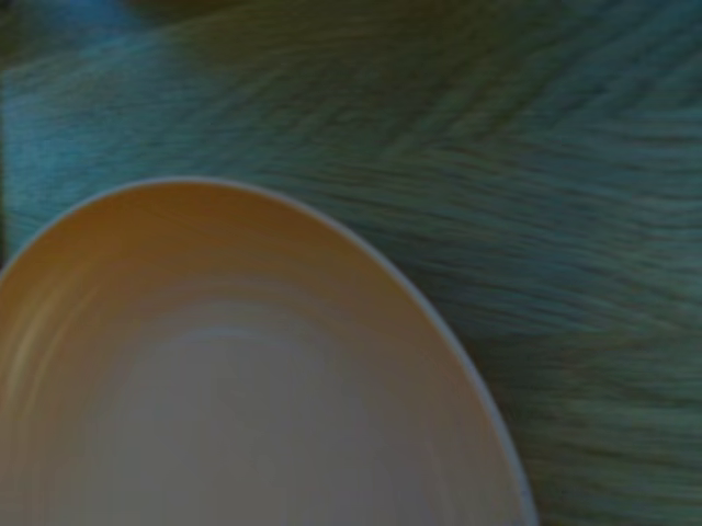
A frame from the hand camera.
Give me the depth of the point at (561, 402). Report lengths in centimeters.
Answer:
16.6 centimeters
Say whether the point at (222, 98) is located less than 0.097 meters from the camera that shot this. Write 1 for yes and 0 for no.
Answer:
0
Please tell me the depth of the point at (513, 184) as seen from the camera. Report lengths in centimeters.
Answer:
17.3 centimeters
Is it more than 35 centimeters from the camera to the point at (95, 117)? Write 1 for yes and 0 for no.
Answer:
0
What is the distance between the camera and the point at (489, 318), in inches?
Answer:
6.8 inches
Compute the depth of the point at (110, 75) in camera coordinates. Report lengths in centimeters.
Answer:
22.4 centimeters
